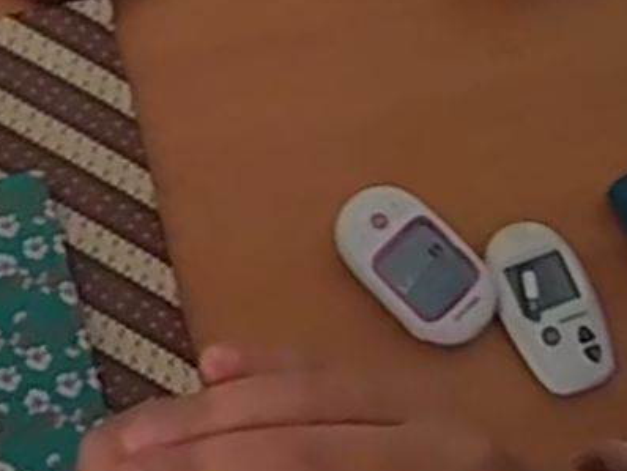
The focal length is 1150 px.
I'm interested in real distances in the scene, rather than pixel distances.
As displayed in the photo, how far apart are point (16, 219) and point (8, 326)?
0.06 m

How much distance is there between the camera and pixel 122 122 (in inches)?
25.31

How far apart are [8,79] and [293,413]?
1.386ft

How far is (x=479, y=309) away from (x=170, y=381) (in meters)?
0.17

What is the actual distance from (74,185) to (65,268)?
52mm

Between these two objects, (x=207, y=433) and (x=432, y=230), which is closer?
(x=207, y=433)

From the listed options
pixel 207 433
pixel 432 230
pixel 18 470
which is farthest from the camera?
pixel 432 230

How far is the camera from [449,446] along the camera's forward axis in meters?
0.28

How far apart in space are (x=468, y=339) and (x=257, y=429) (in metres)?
0.38

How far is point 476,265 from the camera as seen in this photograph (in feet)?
2.12

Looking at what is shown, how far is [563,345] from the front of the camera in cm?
64.3

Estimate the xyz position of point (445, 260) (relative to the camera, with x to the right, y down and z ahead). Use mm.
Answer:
(71, 13, 640)

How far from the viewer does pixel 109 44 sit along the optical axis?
0.66m

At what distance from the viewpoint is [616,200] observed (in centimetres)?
67.6

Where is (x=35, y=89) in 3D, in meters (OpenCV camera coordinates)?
(-0.158, -0.083, 0.640)

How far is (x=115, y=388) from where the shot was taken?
1.981 feet

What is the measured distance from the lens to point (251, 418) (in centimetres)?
27.4

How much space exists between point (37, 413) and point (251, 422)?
33.3cm

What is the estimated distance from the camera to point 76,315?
23.48 inches

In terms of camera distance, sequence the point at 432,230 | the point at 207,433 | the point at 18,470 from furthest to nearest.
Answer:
the point at 432,230 → the point at 18,470 → the point at 207,433

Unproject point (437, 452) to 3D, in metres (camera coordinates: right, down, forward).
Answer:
(0.029, 0.051, 0.282)

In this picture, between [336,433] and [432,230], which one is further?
[432,230]
